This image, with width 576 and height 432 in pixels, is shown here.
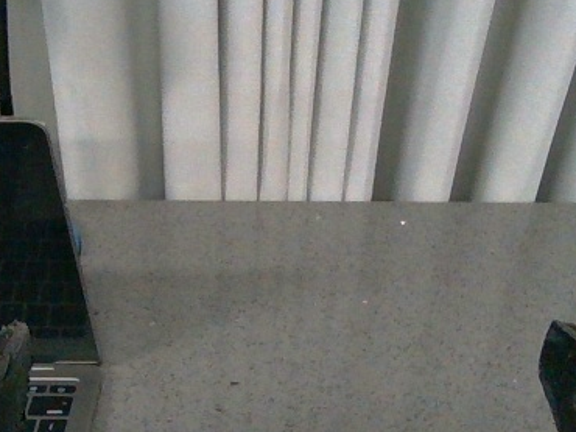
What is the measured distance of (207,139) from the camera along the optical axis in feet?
1.93

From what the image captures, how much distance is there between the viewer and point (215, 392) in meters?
0.42

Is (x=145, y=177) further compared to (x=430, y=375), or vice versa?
(x=145, y=177)

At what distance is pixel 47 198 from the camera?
1.034ft

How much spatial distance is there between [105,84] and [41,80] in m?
0.07

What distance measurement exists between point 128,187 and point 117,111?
0.285 ft

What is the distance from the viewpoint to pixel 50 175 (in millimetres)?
303

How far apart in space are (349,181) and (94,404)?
34.8 cm

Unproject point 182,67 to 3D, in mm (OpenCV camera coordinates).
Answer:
(-94, -132, 543)

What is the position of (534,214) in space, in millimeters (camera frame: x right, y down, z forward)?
(246, -2, 648)

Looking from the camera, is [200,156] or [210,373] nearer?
[210,373]

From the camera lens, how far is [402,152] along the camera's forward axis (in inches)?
25.66

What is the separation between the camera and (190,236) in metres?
0.57

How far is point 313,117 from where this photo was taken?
59.5 cm

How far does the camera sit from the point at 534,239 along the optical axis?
1.993 ft

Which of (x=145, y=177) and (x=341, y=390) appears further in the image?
(x=145, y=177)

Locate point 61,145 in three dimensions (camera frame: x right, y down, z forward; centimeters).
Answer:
(-22.3, -6.9, 59.1)

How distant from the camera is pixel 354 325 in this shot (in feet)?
1.59

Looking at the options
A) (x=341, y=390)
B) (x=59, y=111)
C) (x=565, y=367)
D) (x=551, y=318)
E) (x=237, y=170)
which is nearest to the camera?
(x=565, y=367)

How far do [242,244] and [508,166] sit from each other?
28.6 centimetres

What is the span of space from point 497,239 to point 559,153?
0.446 feet

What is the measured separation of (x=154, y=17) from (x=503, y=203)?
1.301 ft

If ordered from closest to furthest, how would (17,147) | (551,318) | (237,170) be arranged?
(17,147), (551,318), (237,170)
